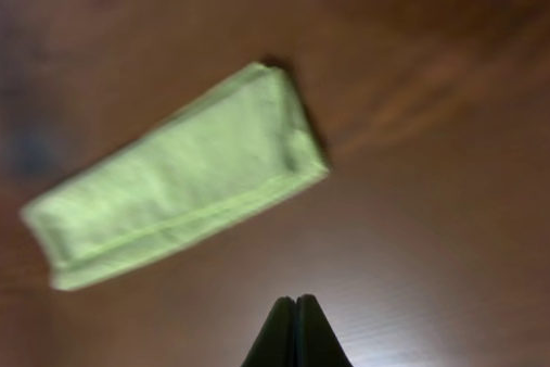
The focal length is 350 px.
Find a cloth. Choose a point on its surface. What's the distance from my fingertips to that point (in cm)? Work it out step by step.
Where the fingertips would meet: pixel (288, 323), depth ~ 9.5 cm
Cloth: pixel (229, 157), depth ~ 29.1 cm
Forward = object depth - fingertip depth = 29.1 - 9.5 = 19.6 cm
Right of the fingertips ~ -4.9 cm
Down from the fingertips ~ -6.5 cm
Total distance = sqrt(forward**2 + right**2 + down**2) = sqrt(19.6**2 + (-4.9)**2 + (-6.5)**2) = 21.2 cm
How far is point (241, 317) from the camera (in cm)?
31.5
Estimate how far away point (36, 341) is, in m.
0.408
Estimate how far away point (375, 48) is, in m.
0.264
